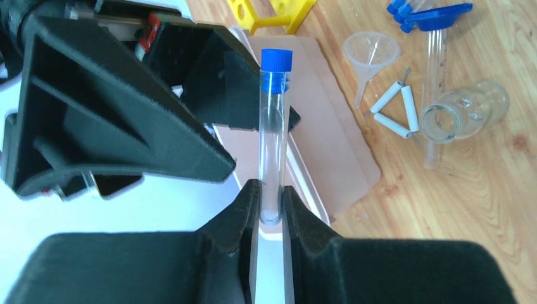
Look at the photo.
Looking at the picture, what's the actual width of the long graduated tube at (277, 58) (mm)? 11
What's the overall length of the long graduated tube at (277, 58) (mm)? 80
